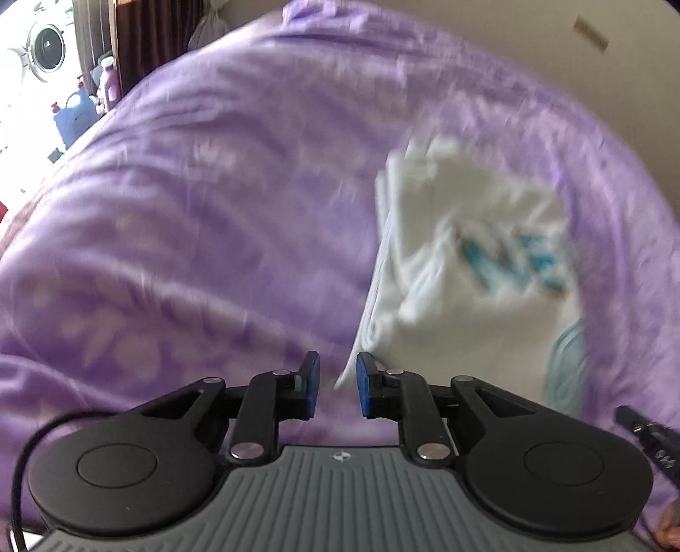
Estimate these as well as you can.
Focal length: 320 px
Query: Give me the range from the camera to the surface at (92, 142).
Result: 10.0 inches
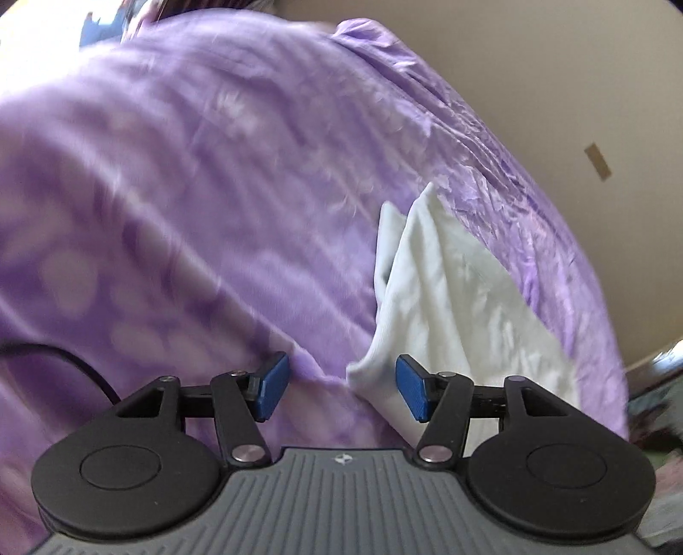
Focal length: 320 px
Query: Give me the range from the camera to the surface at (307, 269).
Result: 8.3 inches
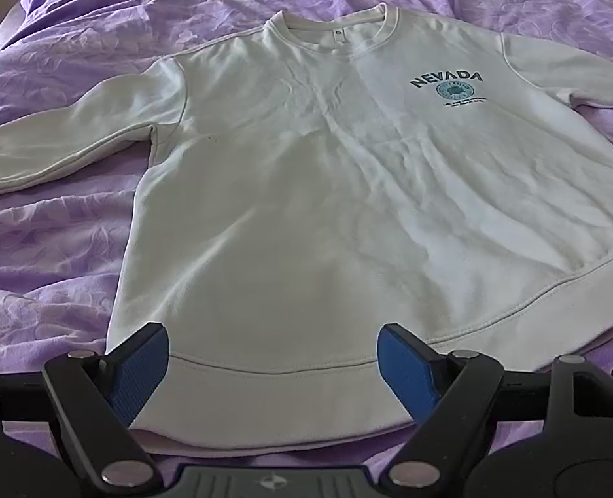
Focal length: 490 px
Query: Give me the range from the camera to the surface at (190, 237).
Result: 13.7 inches
